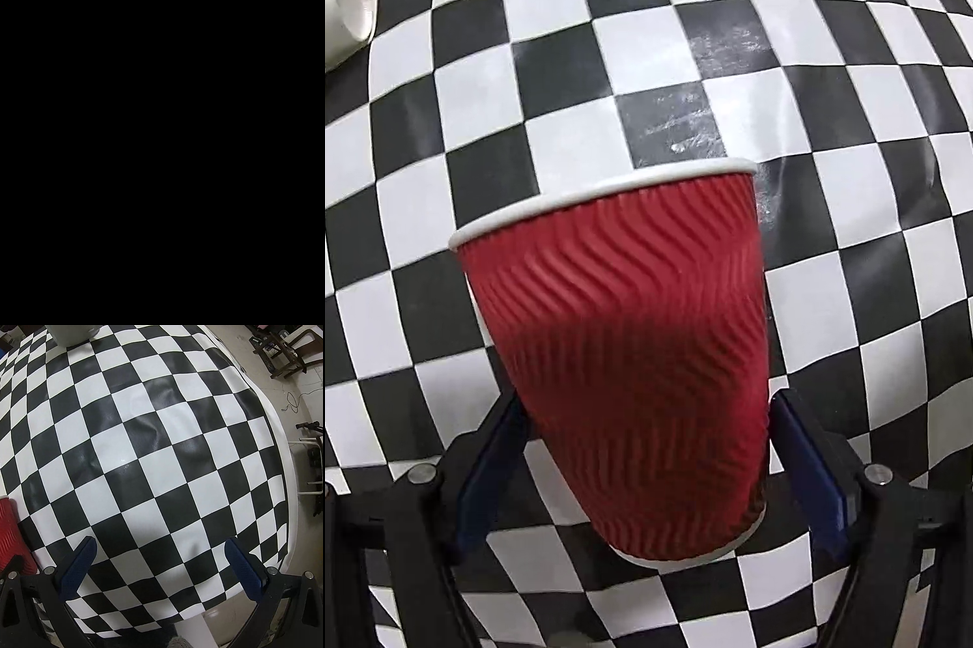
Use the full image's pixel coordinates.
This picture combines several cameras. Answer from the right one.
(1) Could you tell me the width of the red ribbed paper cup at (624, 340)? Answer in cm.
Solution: 5.9 centimeters
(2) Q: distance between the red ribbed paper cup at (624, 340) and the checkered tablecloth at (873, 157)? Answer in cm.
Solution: 12.3 centimeters
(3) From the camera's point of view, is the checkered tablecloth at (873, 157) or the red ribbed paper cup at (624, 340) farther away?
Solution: the checkered tablecloth
